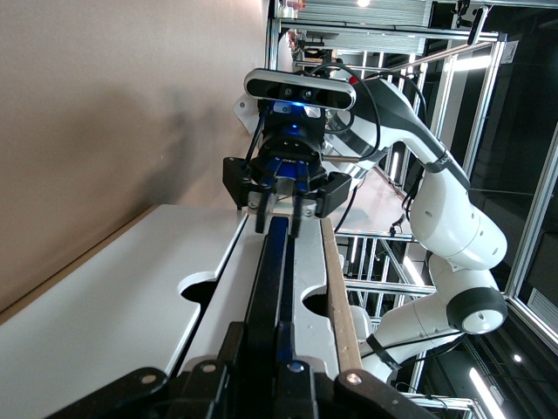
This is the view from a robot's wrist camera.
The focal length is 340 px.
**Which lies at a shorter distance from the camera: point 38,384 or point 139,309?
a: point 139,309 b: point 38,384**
b

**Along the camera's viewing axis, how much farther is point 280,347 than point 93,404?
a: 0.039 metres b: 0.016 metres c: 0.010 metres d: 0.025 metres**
a

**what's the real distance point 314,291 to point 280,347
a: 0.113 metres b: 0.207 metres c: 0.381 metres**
a

